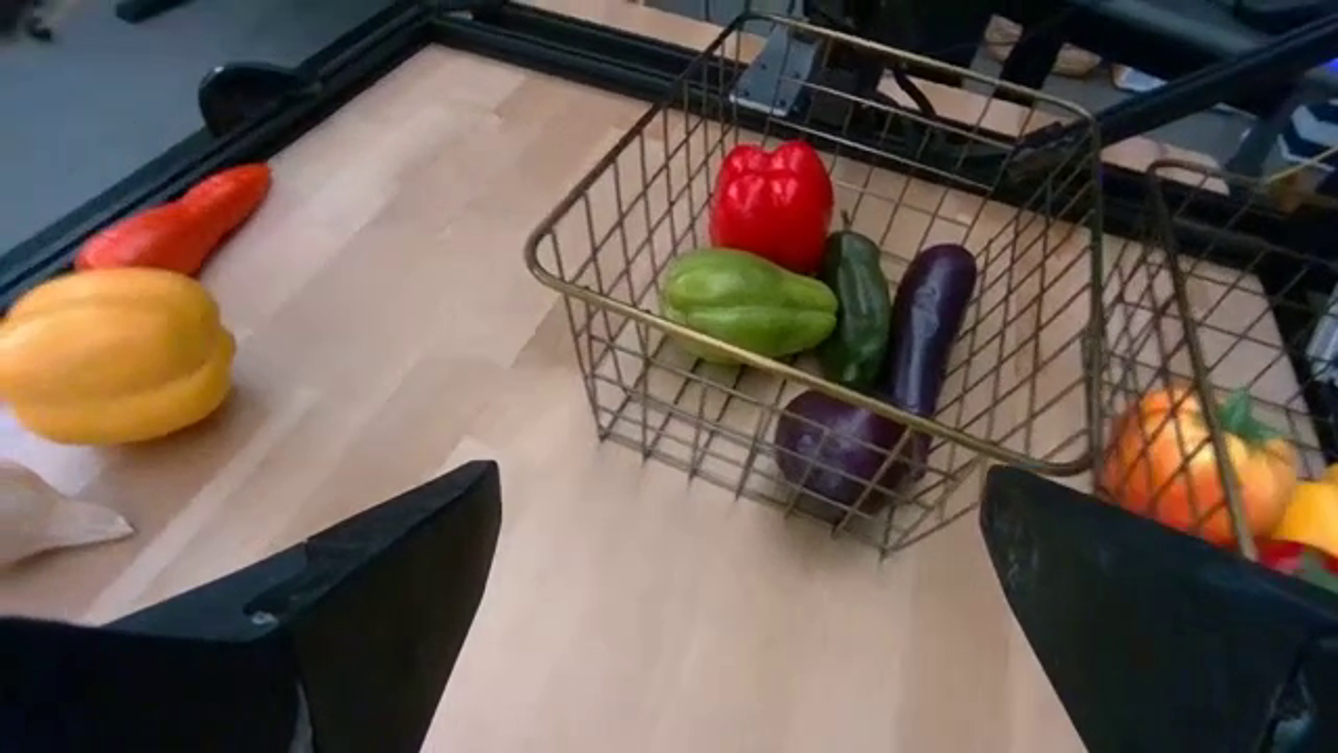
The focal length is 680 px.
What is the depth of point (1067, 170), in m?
0.496
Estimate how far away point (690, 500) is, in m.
0.331
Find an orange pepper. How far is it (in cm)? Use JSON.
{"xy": [178, 222], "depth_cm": 37.7}
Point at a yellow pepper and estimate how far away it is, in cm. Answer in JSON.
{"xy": [116, 356], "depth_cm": 28.0}
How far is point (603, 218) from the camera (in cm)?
46.3
